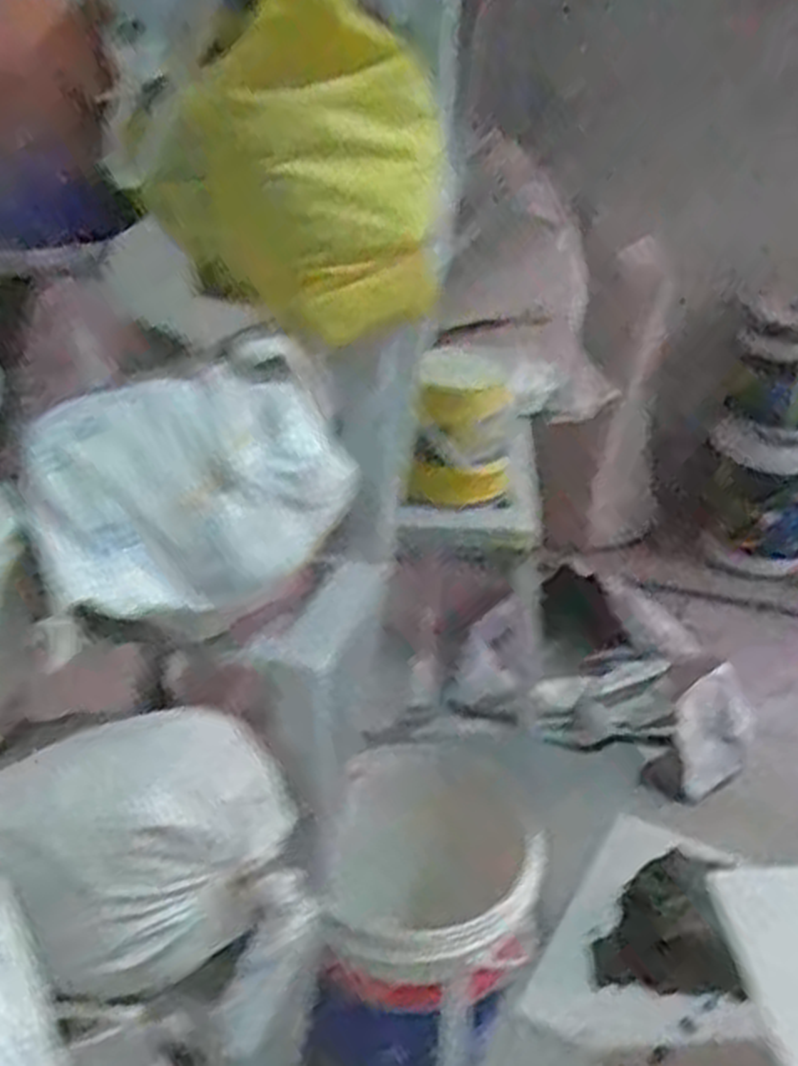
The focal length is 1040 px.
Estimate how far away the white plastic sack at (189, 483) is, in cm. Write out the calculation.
Opposite edges: (39, 571), (349, 455)
Actual span ≈ 27.4 cm
Span in the image = √((349 − 39)² + (571 − 455)²) = 331 px
Distance = focal length × actual span / span in the image = 1040 × 27.4 / 331 = 86.1 cm
